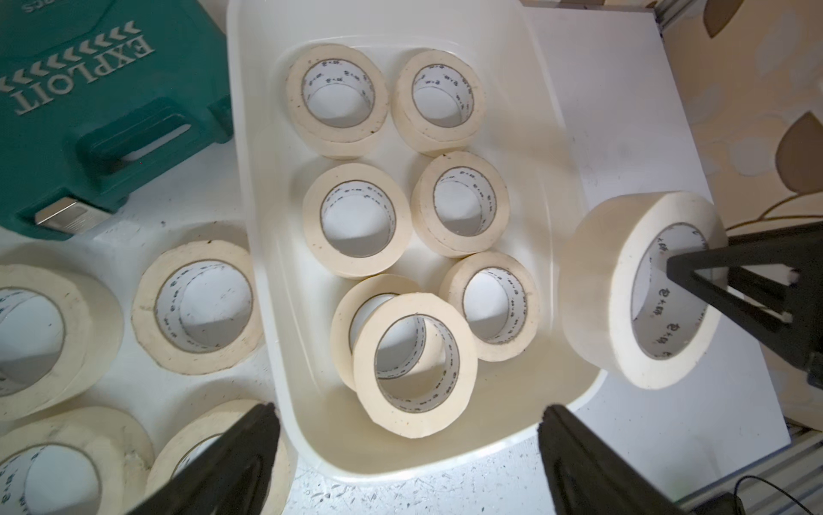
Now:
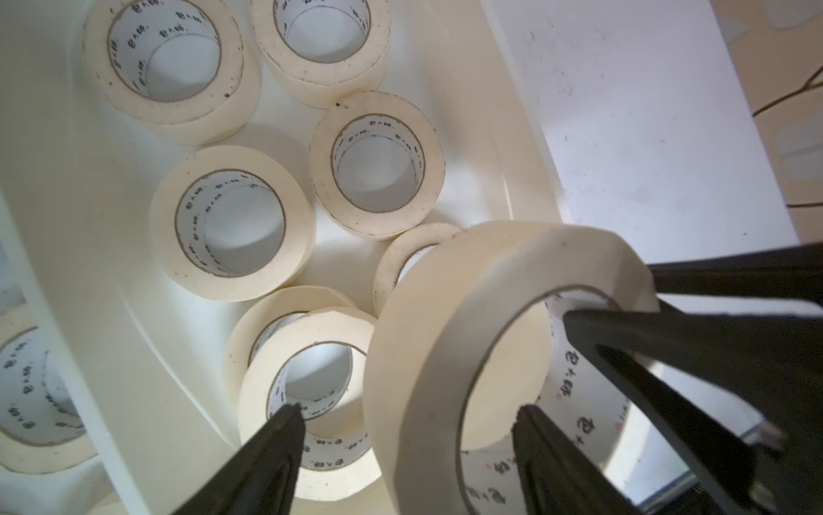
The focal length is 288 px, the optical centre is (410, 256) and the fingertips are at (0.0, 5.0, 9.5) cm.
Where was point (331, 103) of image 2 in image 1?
[439, 153]
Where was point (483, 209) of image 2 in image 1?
[528, 252]
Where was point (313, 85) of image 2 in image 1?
[430, 139]
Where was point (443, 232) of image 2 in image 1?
[503, 260]
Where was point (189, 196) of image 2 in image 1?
[332, 192]
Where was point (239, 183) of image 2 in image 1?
[359, 192]
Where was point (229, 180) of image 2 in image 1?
[355, 188]
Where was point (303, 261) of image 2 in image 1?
[399, 258]
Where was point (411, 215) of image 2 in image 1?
[482, 242]
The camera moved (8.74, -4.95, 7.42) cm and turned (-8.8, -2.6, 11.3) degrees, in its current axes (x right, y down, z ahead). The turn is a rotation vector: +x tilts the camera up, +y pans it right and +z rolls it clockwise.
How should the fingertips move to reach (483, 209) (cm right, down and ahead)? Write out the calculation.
Match in image 1: (528, 252)
Lens distortion: small
Without the rotation = (528, 252) rotated by (8.8, 2.6, -11.3) degrees = (538, 182)
Shift in x = 538 - 483 = 55 px
Pixels from centre = 538 - 410 = 128 px
Depth = (focal length * move right - pixels from centre * move ahead) / shift = (288 * 8.74 - 128 * 7.42) / 55 = (2517.12 - 949.76) / 55 = 1567.36 / 55 = 28.5 cm
Right of the camera ~ 7.3 cm
Down from the camera ~ -4.3 cm
From the fingertips = (right, down, depth) - fingertips = (7.3, -4.3, 28.5) - (0.0, 5.0, 9.5) = (7.3, -9.3, 19.0) cm
Would closing now pinch that exact spot? no
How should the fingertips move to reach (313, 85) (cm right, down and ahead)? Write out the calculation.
Match in image 1: (430, 139)
Lens distortion: small
Without the rotation = (430, 139) rotated by (8.8, 2.6, -11.3) degrees = (415, 80)
Shift in x = 415 - 313 = 102 px
Pixels from centre = 415 - 410 = 5 px
Depth = (focal length * move right - pixels from centre * move ahead) / shift = (288 * 8.74 - 5 * 7.42) / 102 = (2517.12 - 37.1) / 102 = 2480.02 / 102 = 24.3 cm
Right of the camera ~ -8.1 cm
Down from the camera ~ -13.6 cm
From the fingertips = (right, down, depth) - fingertips = (-8.1, -13.6, 24.3) - (0.0, 5.0, 9.5) = (-8.1, -18.6, 14.8) cm
Would closing now pinch that exact spot? no
